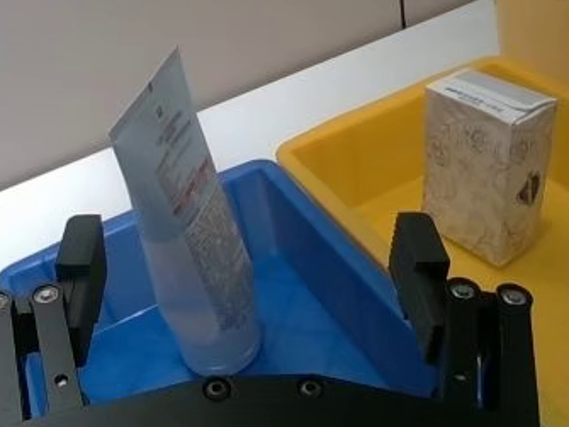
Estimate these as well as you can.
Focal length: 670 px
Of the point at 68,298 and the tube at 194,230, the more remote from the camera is the tube at 194,230.
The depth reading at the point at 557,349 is 13.6 in.
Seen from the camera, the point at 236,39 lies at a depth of 21.8 in.
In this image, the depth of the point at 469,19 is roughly 25.8 in.
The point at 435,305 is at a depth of 6.3 in.
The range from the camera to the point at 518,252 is 15.1 in.
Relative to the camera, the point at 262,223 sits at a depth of 15.3 in.
